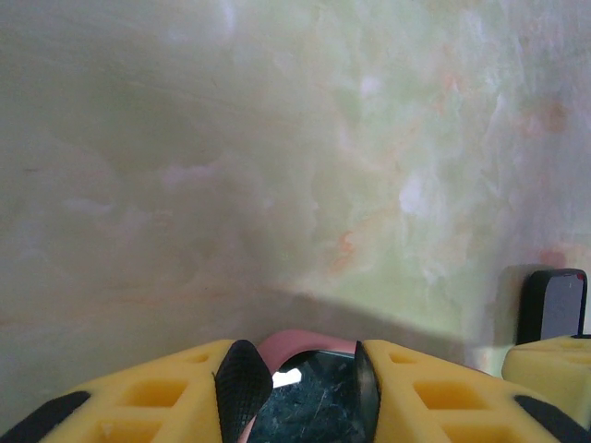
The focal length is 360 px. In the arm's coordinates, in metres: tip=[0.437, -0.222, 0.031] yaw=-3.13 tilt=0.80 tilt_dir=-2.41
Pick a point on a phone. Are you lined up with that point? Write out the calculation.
Phone: pixel (309, 392)
Going straight down, the gripper lands at: (281, 326)
Gap right in the image ~ 0.008 m
Gap up in the image ~ -0.019 m
Image right, in the arm's axes = (cos(yaw), sin(yaw)) = (cos(-3.13), sin(-3.13)) = (-1.000, -0.012)
Image up, in the arm's axes = (-sin(yaw), cos(yaw)) = (0.012, -1.000)
Move = gap right * image right + gap up * image up = 0.008 * (-1.000, -0.012) + (-0.019) * (0.012, -1.000) = (-0.008, 0.019) m
Target = tip + move = (0.437, -0.222) + (-0.008, 0.019) = (0.429, -0.203) m
Length of the move = sqrt((-0.008)**2 + 0.019**2) = 0.021 m
Lined up (within 0.02 m)? 0.021 >= 0.02, so no
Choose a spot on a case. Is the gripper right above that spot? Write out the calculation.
Case: pixel (552, 304)
Going straight down, the gripper lands at: (281, 326)
Gap right in the image ~ 0.188 m
Gap up in the image ~ -0.019 m (measured in the arm's xy plane; from this camera angle, the point appears above the landing spot)
Image right, in the arm's axes = (cos(yaw), sin(yaw)) = (cos(-3.13), sin(-3.13)) = (-1.000, -0.012)
Image up, in the arm's axes = (-sin(yaw), cos(yaw)) = (0.012, -1.000)
Move = gap right * image right + gap up * image up = 0.188 * (-1.000, -0.012) + (-0.019) * (0.012, -1.000) = (-0.188, 0.017) m
Target = tip + move = (0.437, -0.222) + (-0.188, 0.017) = (0.249, -0.205) m
Length of the move = sqrt((-0.188)**2 + 0.017**2) = 0.189 m
Lined up (within 0.02 m)? 0.189 >= 0.02, so no
